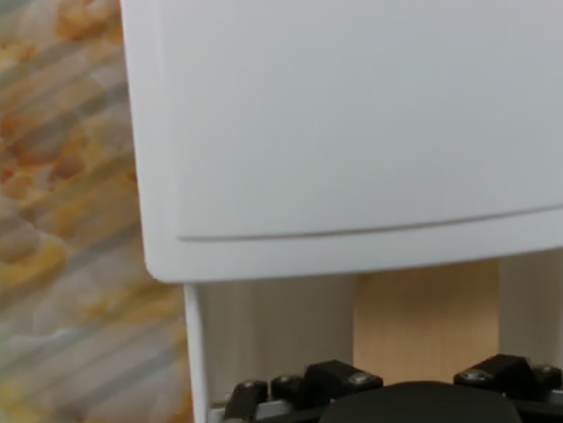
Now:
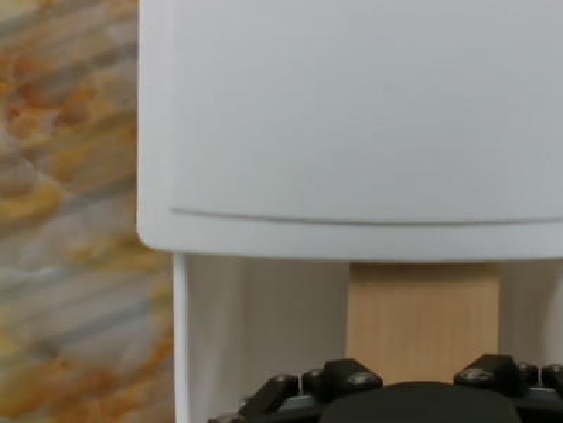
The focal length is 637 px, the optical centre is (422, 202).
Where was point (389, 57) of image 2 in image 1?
[398, 43]
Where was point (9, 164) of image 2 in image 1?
[8, 228]
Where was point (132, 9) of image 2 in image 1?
[114, 50]
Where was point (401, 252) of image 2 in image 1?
[439, 245]
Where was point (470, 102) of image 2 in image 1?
[488, 78]
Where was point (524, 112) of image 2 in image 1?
[545, 81]
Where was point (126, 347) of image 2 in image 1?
[153, 399]
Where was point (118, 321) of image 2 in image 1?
[141, 374]
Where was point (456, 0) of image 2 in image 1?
out of view
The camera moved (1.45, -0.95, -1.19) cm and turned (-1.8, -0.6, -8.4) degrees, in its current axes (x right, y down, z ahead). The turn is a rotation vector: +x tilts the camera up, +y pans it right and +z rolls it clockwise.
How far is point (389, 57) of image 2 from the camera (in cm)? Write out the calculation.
Match in image 1: (398, 43)
Lens distortion: small
Without the rotation = (398, 43) rotated by (1.8, 0.6, 8.4) degrees = (430, 20)
Parallax in x = 430 - 389 = 41 px
Pixels from centre = 430 - 422 = 8 px
Depth = (focal length · move right - pixels from centre · move ahead) / parallax = (637 · 1.45 - 8 · (-1.19)) / 41 = (923.65 - (-9.52)) / 41 = 933.17 / 41 = 22.8 cm
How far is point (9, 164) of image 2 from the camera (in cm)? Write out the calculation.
Match in image 1: (8, 228)
Lens distortion: small
Without the rotation = (8, 228) rotated by (1.8, 0.6, 8.4) degrees = (19, 148)
Parallax in y = 148 - 164 = -16 px
Pixels from centre = 148 - 202 = -54 px
Depth = (focal length · move down - pixels from centre · move ahead) / parallax = (637 · (-0.95) - (-54) · (-1.19)) / (-16) = (-605.15 - 64.26) / (-16) = -669.41 / (-16) = 41.8 cm
